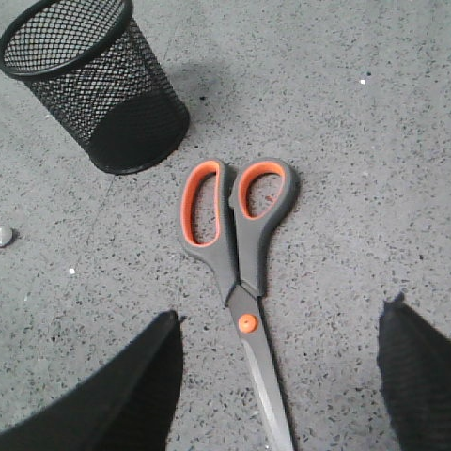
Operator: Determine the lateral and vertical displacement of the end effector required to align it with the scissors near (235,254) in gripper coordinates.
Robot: left by 2.7 centimetres; down by 4.4 centimetres
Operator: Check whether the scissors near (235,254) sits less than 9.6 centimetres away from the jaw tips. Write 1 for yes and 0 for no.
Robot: 0
